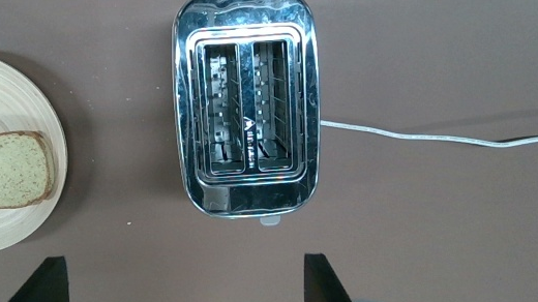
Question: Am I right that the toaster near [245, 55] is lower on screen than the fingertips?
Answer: no

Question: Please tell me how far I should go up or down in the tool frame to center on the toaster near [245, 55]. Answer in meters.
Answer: up 0.093 m

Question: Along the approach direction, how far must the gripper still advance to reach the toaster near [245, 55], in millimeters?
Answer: 271 mm

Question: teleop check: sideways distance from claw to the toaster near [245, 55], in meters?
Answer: right 0.048 m

